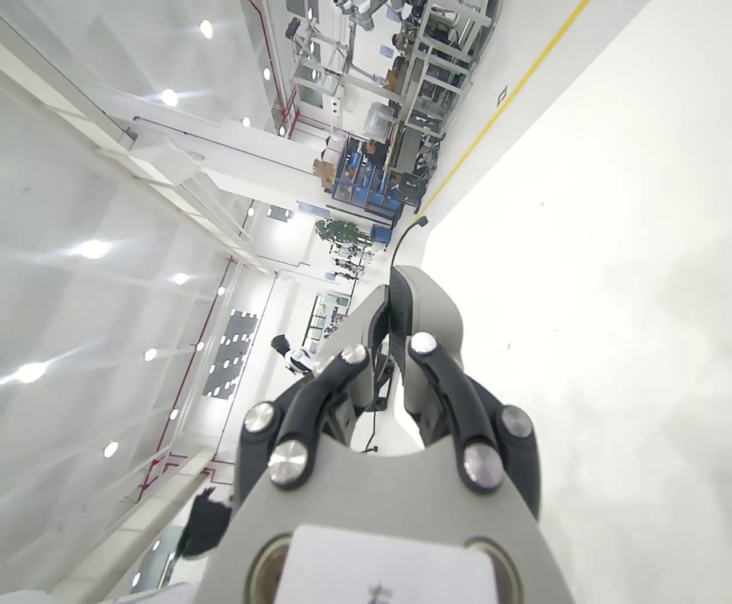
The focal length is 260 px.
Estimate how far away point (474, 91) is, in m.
2.891
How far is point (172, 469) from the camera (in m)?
6.050
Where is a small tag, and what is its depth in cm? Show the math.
Pixel: (331, 565)
Edge pixels: (285, 564), (491, 564)
Size in pixels = 491 - 285 = 206 px
True size ~ 3.5 cm
Depth = focal length * true size / size in pixels = 260 * 3.5 / 206 = 4.4 cm
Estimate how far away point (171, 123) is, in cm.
430.4
